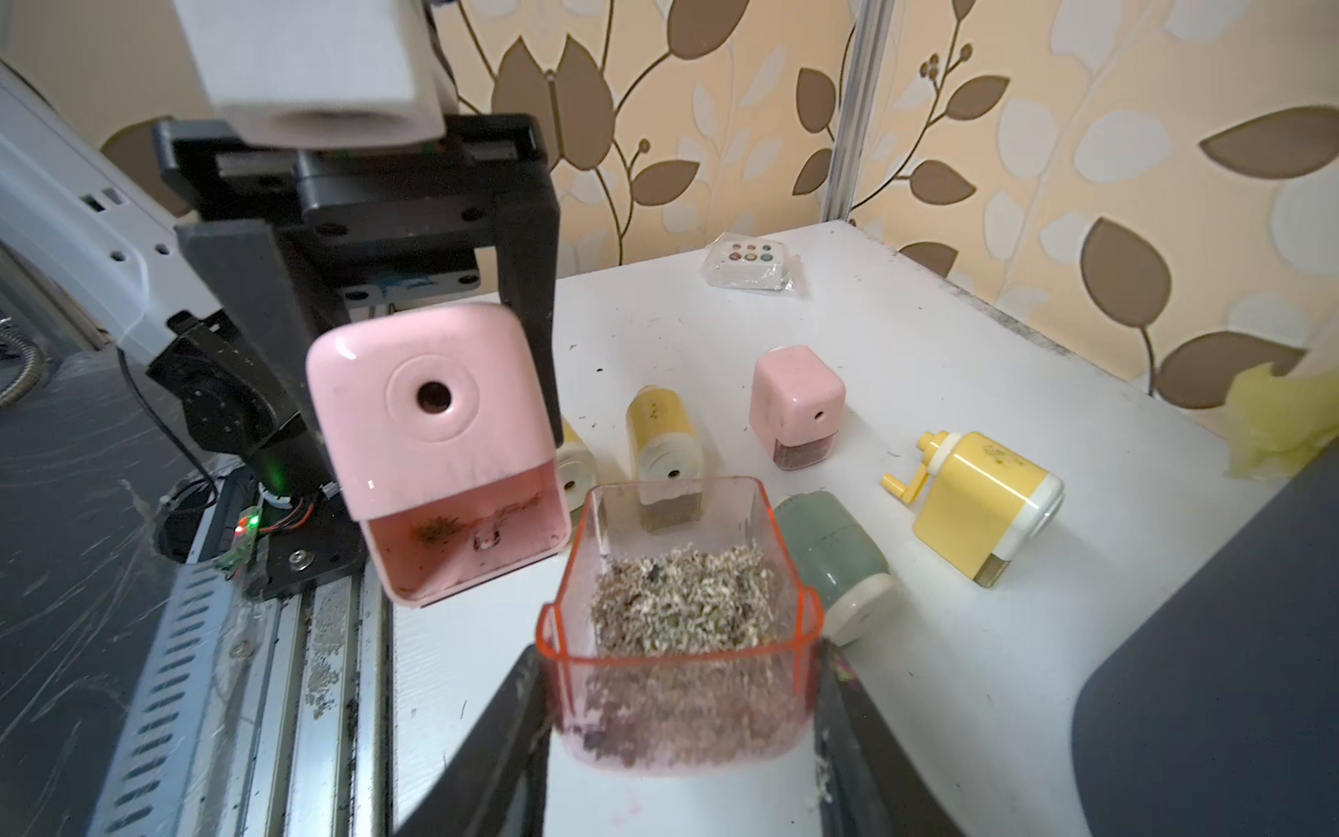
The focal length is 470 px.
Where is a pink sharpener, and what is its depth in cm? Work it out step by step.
Position in the image: (797, 405)
Endpoints: (751, 403), (843, 412)
Size in the image = √((843 - 751)² + (412 - 403)²) = 92 px
True size ≈ 7.5 cm
Depth = focal length · true size / size in the image = 470 · 7.5 / 92 = 38.3 cm
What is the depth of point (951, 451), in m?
0.316
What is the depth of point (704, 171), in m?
0.717
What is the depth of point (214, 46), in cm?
6.4
